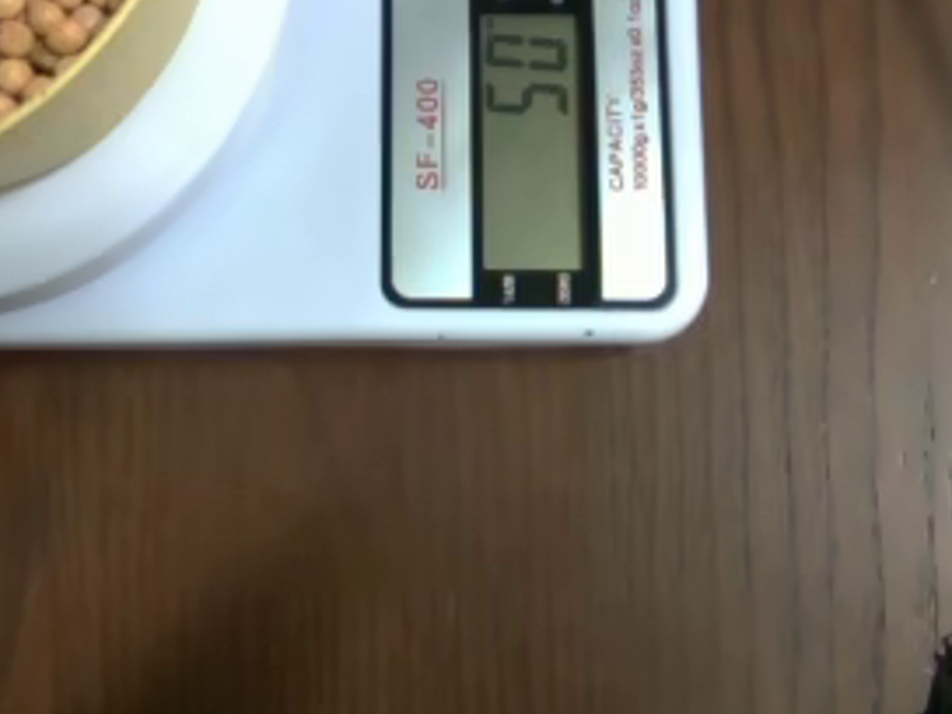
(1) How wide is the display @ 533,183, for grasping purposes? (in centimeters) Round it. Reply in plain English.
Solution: Approximately 2 centimeters.
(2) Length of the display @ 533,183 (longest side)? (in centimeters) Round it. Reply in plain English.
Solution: Maybe 5 centimeters.
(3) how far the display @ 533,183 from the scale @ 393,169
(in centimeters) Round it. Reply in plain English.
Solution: 3 centimeters or so.
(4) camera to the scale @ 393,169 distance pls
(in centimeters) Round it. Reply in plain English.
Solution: Roughly 22 centimeters.
